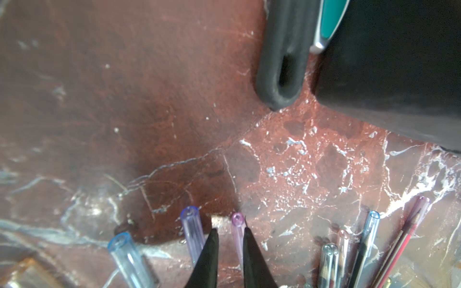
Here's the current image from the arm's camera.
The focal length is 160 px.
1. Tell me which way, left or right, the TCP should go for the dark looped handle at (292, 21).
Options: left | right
right
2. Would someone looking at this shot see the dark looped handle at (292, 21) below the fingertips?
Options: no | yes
no
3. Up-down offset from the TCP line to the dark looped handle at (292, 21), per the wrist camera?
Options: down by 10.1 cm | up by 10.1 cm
up by 10.1 cm
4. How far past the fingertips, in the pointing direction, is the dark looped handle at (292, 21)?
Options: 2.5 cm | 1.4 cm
2.5 cm
